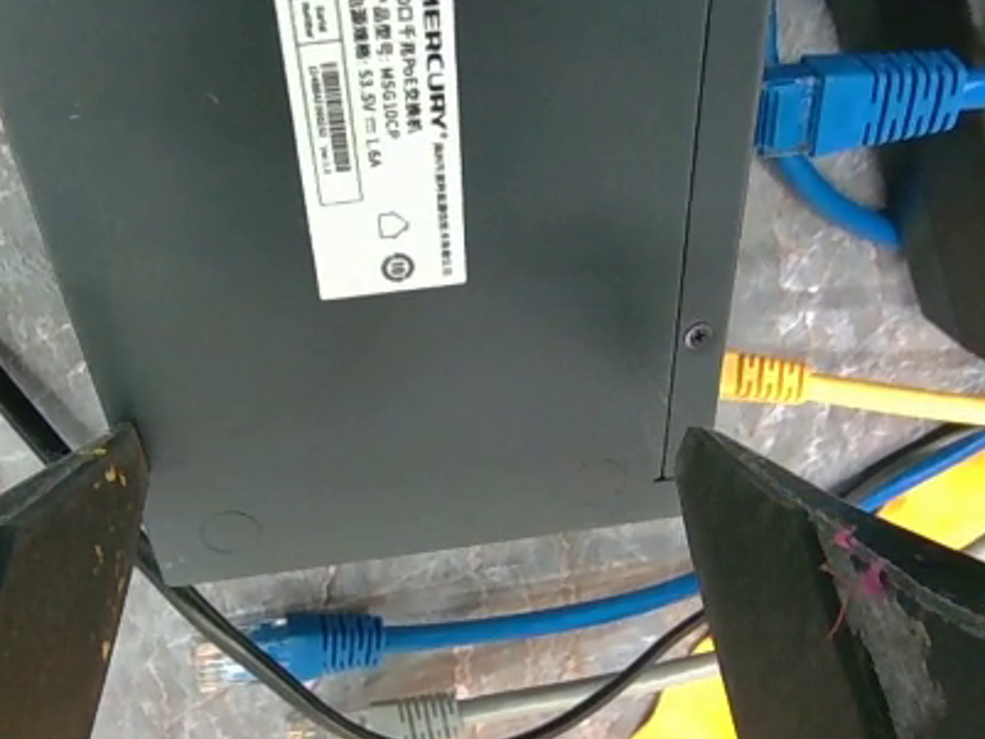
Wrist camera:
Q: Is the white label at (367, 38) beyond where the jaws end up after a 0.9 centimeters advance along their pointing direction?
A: Yes
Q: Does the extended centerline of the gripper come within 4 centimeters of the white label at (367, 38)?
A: No
